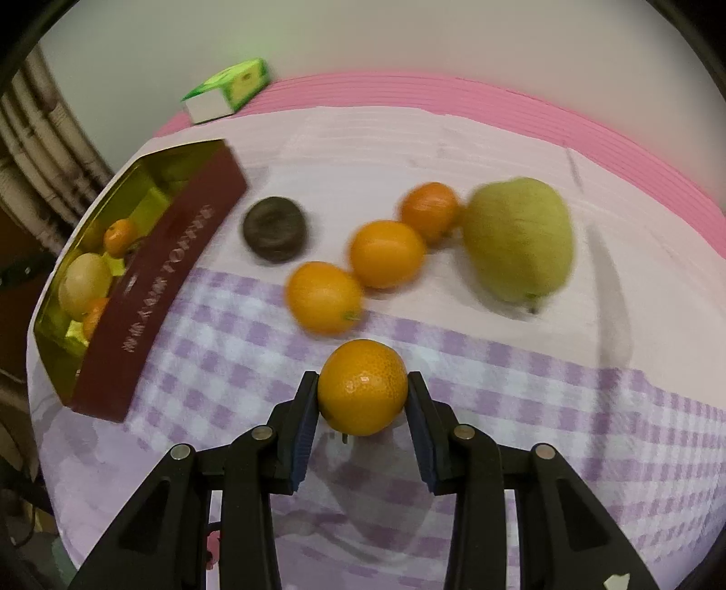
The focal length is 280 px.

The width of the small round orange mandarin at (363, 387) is 3.5 centimeters.
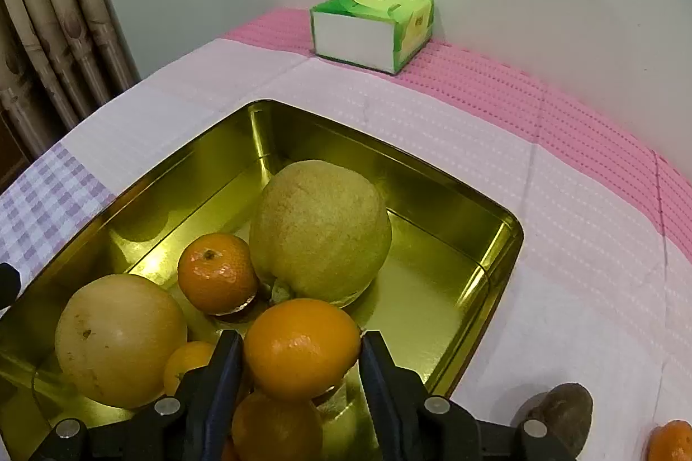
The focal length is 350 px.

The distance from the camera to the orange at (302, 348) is 9.1 centimeters.
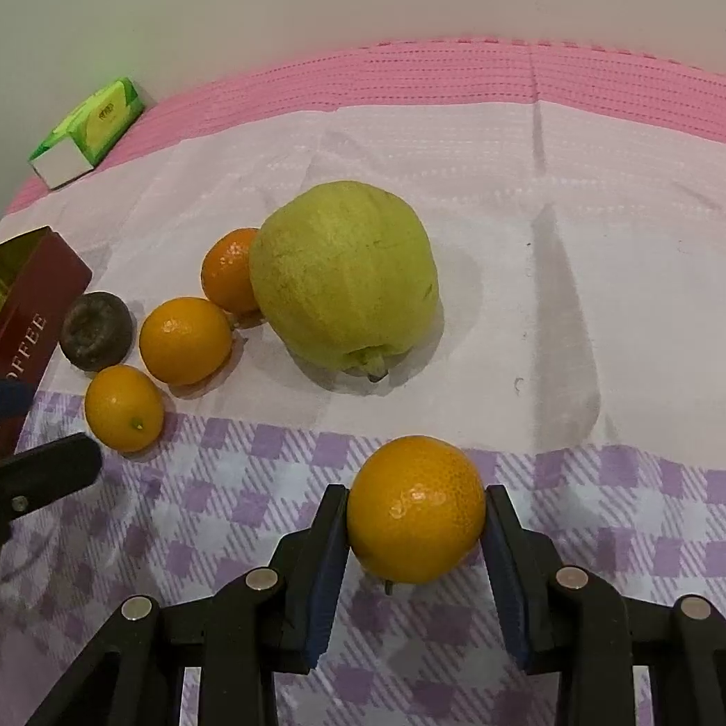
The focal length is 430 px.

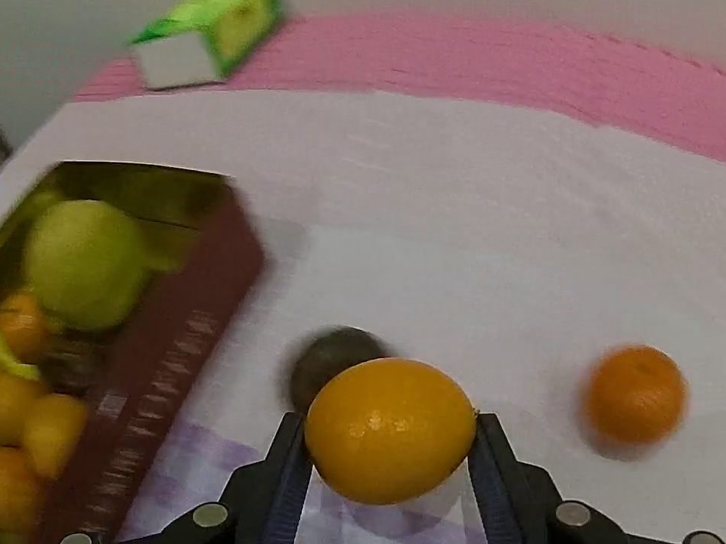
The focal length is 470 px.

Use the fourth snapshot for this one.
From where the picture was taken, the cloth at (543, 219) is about 21.9 centimeters away.
